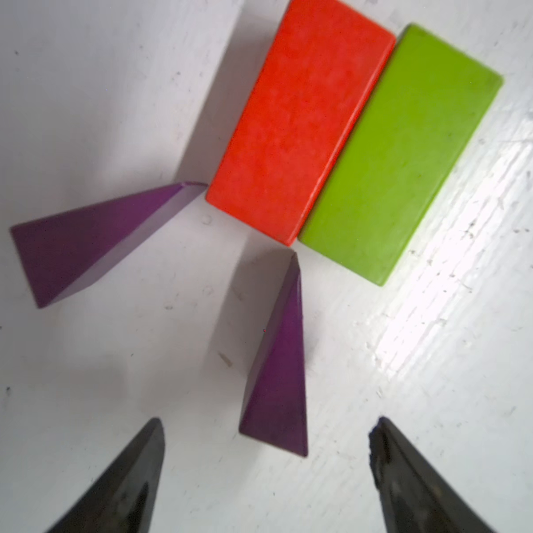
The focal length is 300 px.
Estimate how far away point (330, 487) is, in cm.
14.1
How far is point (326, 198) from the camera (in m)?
0.086
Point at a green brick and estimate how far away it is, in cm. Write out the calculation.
Location: (436, 89)
Edges: (353, 130), (442, 183)
Span in the image = sqrt((442 - 353)^2 + (183 - 130)^2) = 104 px
Physical span: about 2.9 cm
Distance from the camera = focal length * physical span / span in the image = 300 * 2.9 / 104 = 8.4 cm
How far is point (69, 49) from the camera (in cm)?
10.9
